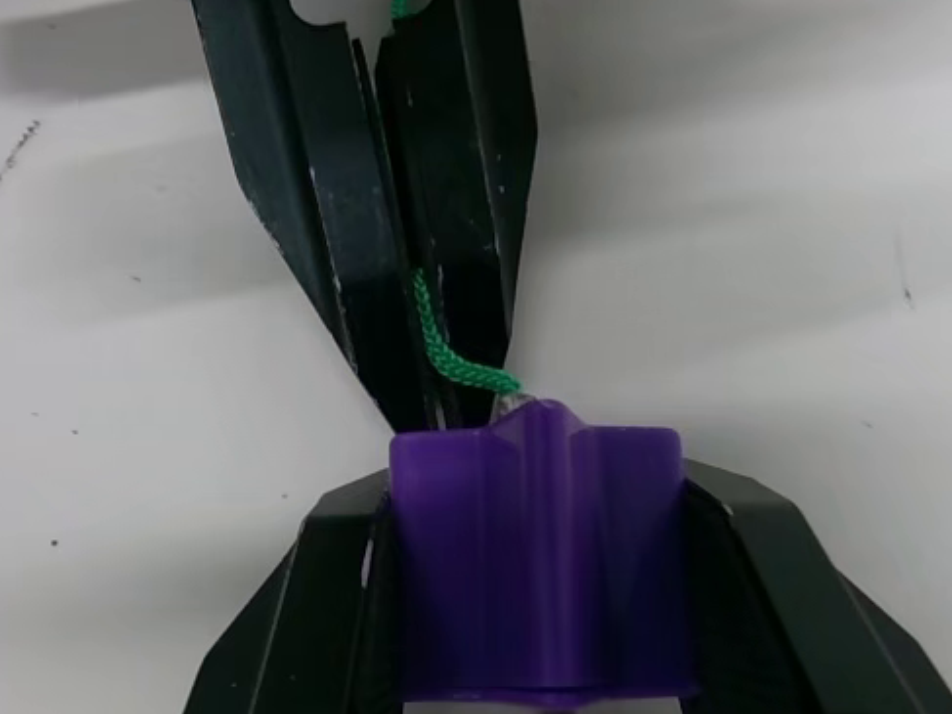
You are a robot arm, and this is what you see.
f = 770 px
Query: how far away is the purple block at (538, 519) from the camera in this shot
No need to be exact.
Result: 8cm
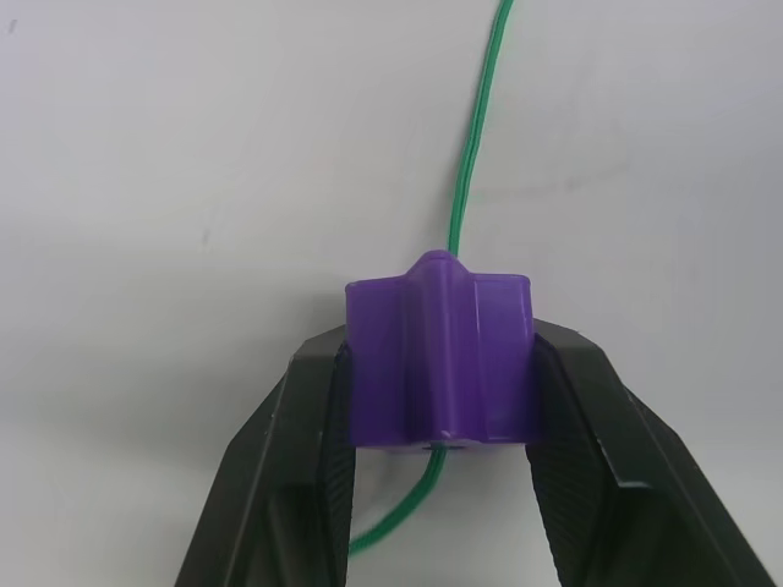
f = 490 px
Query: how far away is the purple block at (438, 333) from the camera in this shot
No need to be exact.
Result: 7cm
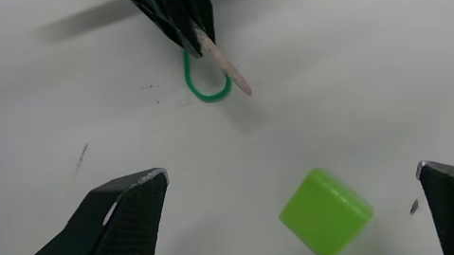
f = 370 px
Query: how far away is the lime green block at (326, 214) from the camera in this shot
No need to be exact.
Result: 15cm
